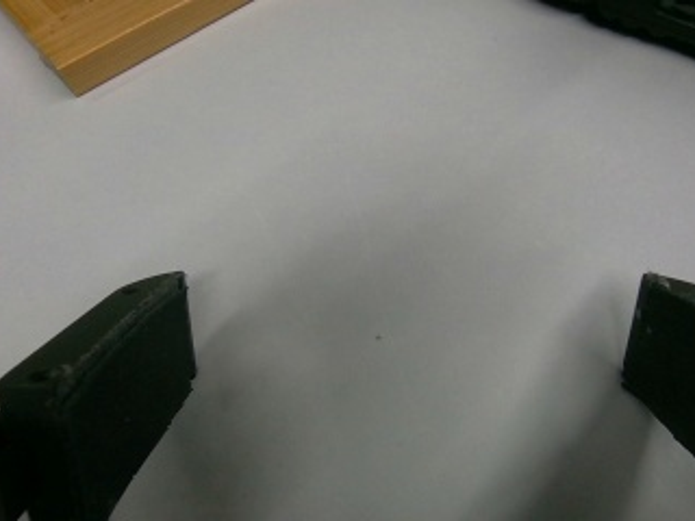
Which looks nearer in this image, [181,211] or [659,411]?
[659,411]

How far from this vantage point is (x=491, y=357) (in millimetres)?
102

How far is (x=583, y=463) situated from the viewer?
92 millimetres

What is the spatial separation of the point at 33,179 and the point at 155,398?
0.084 metres

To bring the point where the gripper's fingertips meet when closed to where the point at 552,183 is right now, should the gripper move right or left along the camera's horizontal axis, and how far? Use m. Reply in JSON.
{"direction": "right", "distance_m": 0.039}

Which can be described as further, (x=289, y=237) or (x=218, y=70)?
(x=218, y=70)

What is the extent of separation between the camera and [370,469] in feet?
0.307

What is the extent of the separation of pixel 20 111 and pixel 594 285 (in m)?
0.161

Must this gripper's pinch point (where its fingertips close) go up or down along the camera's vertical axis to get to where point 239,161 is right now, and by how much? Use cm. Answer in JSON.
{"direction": "up", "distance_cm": 3.4}

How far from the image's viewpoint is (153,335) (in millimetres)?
76

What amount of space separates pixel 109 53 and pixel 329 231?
0.273 ft

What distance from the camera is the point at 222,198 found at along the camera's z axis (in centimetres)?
12.2

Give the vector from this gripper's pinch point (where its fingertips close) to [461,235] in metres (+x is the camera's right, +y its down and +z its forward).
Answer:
(0.014, -0.014, 0.002)

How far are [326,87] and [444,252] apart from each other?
61 mm

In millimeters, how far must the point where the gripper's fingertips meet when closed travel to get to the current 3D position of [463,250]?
17

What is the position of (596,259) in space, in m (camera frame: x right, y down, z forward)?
(0.060, 0.000, 0.111)

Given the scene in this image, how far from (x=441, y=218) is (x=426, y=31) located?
0.222 feet

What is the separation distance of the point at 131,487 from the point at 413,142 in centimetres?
10.4

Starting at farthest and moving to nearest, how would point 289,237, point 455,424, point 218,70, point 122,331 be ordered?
point 218,70 > point 289,237 > point 455,424 > point 122,331

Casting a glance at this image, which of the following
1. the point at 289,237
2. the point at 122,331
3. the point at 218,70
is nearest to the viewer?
the point at 122,331

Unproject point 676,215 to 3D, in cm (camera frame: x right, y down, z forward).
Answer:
(8.3, -1.1, 11.5)

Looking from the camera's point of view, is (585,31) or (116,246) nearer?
(116,246)

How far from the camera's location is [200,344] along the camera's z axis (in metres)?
0.106

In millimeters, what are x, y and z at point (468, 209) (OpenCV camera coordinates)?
(31, -13, 118)

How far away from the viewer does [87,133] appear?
0.436 feet

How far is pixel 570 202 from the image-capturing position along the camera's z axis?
0.118m

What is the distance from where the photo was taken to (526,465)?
3.65 inches
